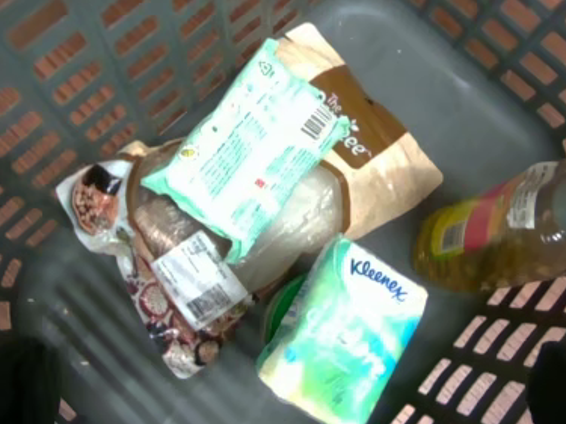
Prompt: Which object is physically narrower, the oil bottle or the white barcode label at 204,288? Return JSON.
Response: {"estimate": "white barcode label"}

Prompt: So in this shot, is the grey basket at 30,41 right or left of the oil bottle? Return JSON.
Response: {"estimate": "left"}

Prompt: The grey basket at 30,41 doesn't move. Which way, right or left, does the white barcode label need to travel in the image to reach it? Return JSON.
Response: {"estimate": "left"}

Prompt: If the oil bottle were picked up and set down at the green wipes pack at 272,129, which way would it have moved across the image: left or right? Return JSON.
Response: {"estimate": "left"}

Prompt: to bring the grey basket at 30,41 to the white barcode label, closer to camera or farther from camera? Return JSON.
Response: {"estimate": "farther"}

